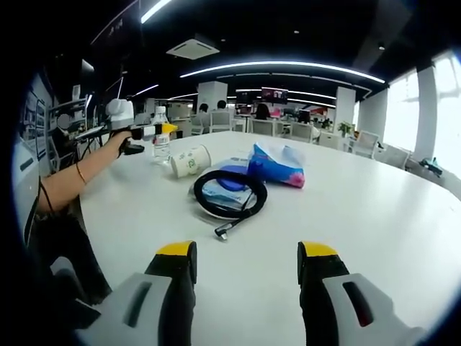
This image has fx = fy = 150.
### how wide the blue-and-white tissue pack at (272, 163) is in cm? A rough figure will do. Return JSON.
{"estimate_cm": 9}

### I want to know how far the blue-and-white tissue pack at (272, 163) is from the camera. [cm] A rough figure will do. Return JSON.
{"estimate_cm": 34}

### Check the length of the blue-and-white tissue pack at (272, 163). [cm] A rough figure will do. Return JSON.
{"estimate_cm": 13}

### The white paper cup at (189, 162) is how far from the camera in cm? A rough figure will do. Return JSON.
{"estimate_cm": 35}

